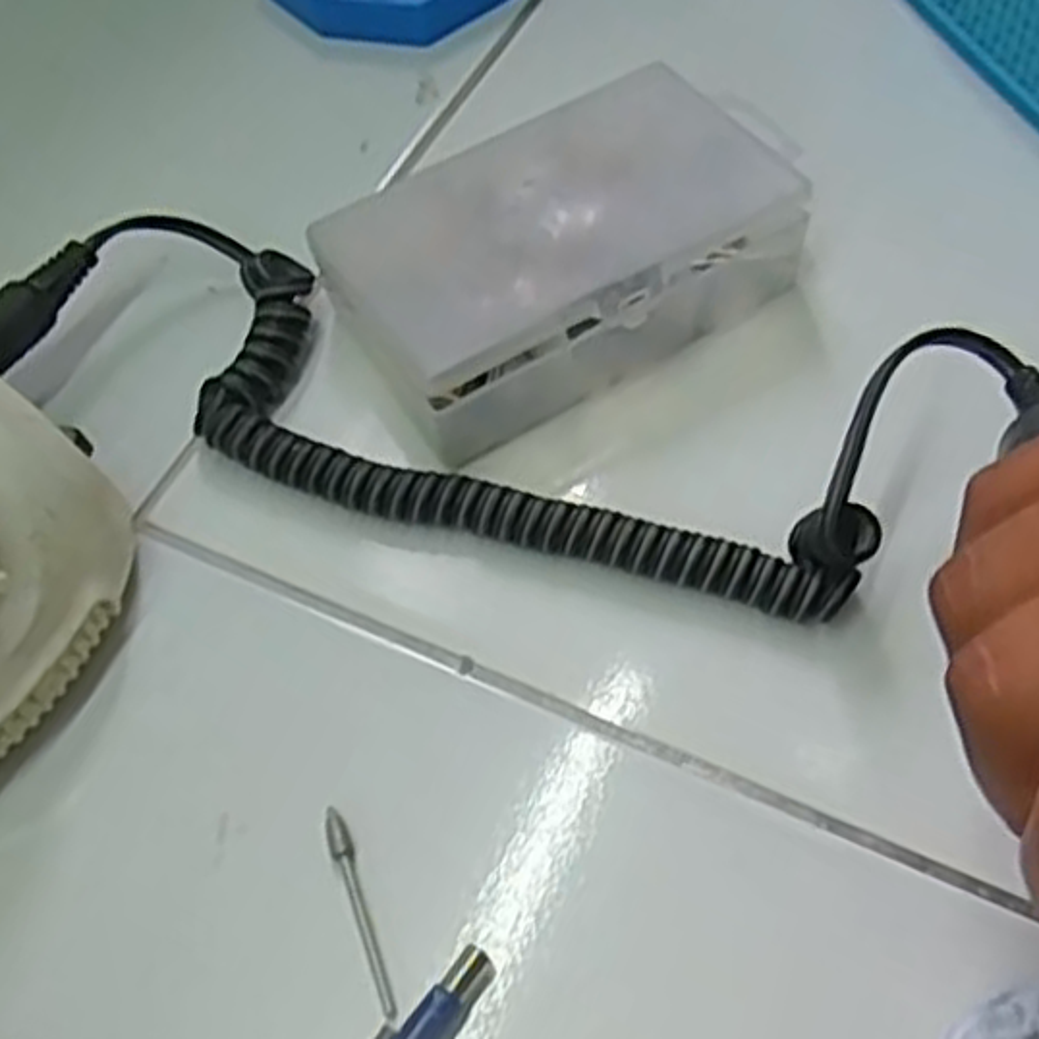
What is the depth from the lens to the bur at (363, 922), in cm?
25.5
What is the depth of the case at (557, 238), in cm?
32.7
